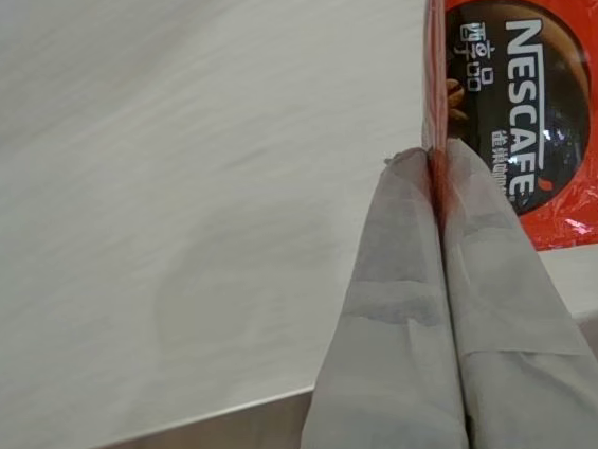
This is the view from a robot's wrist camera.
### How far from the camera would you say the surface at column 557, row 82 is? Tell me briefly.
About 13.9 cm.

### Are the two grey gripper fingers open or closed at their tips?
Closed

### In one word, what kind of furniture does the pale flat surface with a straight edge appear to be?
Table

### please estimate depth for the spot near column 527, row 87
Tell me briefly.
It's about 13.8 cm away.

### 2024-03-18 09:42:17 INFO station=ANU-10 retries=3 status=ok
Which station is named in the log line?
The station named in the log line is ANU-10.

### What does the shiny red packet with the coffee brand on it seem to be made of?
Shiny plastic or foil

